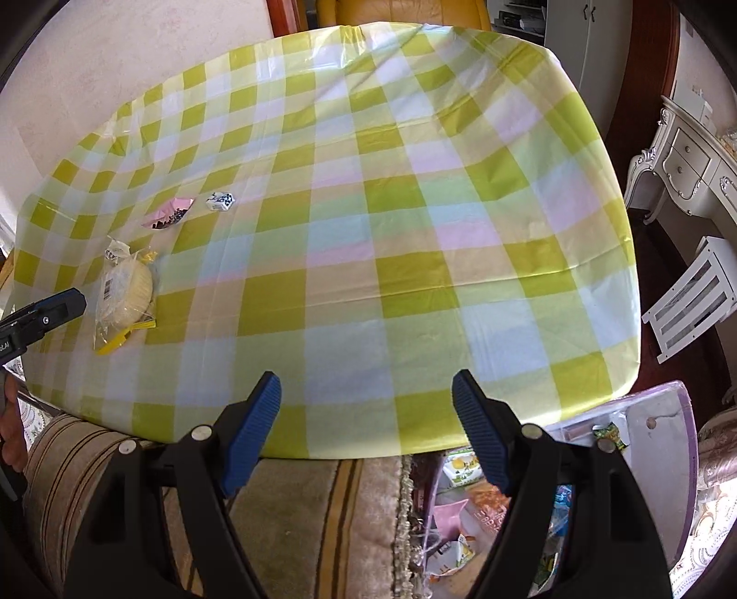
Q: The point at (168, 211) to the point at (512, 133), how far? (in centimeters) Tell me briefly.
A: Best guess: 40.1 cm.
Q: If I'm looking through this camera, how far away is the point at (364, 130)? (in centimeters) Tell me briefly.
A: About 33.0 cm from the camera.
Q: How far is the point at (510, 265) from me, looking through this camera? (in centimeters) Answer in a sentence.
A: The camera is 21.2 cm from the point at (510, 265).
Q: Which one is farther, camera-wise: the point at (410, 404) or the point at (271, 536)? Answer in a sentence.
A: The point at (410, 404) is further away.
